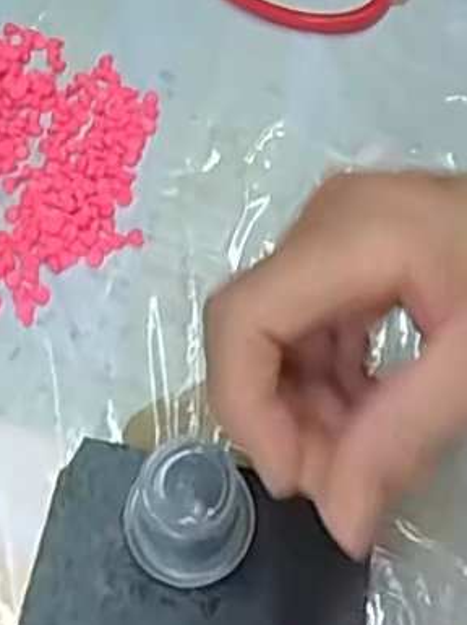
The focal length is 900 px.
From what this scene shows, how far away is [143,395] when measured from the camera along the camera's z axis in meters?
0.328

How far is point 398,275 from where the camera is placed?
209mm

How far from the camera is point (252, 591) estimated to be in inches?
11.29

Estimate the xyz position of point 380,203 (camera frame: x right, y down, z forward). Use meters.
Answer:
(0.034, -0.025, 0.208)

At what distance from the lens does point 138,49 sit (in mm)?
393

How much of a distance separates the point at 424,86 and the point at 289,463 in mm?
226

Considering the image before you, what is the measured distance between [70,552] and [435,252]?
150 mm

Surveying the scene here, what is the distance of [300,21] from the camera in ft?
1.301

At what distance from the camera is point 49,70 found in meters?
0.391

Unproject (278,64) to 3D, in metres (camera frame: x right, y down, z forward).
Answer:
(0.020, -0.109, 0.389)

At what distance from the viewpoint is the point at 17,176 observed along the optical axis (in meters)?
0.366

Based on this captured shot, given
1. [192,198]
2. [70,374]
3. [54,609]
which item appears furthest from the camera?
[192,198]

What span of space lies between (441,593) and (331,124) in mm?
183

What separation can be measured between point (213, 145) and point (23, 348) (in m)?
0.113

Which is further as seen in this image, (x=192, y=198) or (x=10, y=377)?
(x=192, y=198)

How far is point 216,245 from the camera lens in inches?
13.97

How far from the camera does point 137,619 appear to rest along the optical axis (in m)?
0.281

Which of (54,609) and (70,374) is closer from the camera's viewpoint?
(54,609)

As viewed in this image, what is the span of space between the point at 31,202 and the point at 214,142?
79 millimetres

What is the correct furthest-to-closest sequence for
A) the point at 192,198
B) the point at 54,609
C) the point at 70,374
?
the point at 192,198 → the point at 70,374 → the point at 54,609

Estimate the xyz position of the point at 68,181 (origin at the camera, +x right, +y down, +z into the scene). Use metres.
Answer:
(-0.067, -0.053, 0.362)

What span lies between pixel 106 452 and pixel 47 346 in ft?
0.175
